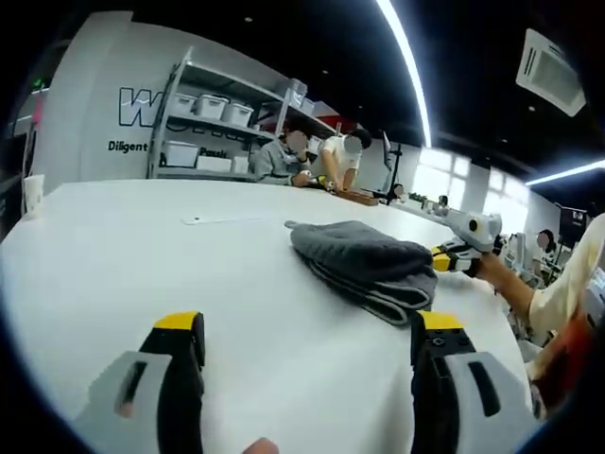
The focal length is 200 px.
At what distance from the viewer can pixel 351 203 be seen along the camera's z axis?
1.258 meters

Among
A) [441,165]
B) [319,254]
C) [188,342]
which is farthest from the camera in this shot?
[441,165]

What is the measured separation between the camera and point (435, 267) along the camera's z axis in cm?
28.5

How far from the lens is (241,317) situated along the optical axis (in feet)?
0.499

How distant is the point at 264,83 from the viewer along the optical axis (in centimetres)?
260.3

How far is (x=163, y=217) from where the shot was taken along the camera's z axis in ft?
1.040

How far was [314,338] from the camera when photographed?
0.148 m

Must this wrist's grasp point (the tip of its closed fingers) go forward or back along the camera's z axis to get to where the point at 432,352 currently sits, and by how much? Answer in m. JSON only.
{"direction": "back", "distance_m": 0.061}

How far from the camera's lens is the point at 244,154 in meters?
2.849

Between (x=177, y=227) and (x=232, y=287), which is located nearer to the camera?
(x=232, y=287)

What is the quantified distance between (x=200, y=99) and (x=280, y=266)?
2.122m

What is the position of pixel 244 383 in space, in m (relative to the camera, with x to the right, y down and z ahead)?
(-0.039, 0.097, 0.092)

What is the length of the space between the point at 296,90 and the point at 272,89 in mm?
595

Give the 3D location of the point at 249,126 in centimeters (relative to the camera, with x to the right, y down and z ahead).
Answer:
(-88.0, -154.5, 269.3)

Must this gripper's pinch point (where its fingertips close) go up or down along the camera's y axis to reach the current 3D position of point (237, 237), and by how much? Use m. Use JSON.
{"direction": "up", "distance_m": 0.033}

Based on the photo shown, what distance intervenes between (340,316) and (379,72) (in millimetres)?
3522

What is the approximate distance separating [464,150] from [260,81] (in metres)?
5.391

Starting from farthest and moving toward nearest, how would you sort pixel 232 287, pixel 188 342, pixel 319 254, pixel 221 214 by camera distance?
pixel 221 214 > pixel 319 254 > pixel 232 287 > pixel 188 342

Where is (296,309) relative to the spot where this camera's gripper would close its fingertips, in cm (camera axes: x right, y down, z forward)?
(-0.7, 2.9, 5.7)

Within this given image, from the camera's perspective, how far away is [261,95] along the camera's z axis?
215.8cm

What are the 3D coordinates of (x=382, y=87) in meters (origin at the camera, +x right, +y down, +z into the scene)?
(1.371, -2.528, 2.773)

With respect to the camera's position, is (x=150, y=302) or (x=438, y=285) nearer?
(x=150, y=302)

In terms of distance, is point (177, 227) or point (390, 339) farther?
point (177, 227)

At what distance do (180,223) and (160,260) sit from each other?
14.4cm

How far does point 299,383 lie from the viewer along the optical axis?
0.333 ft

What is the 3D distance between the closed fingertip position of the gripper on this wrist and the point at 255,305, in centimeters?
7.0

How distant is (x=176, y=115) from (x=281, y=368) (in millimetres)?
2083
